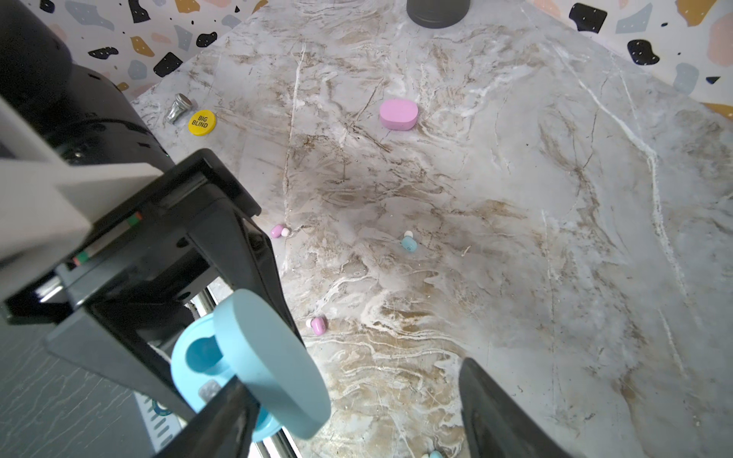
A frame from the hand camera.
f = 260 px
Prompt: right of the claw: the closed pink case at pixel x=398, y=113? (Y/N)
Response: Y

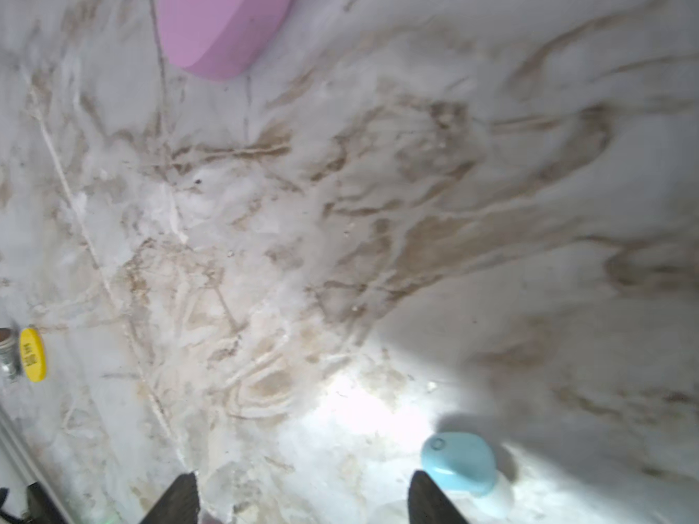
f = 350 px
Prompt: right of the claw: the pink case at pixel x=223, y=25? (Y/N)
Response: N

